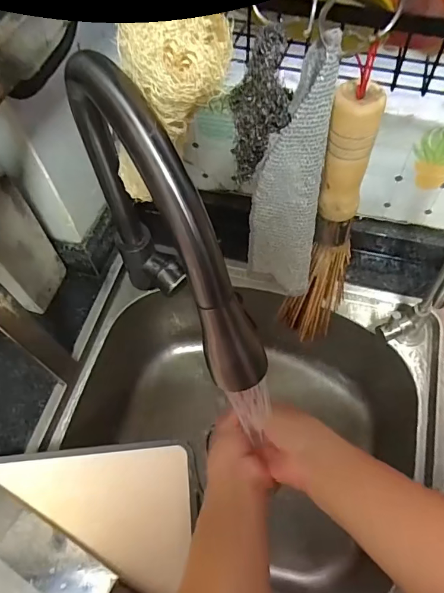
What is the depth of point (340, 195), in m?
0.32
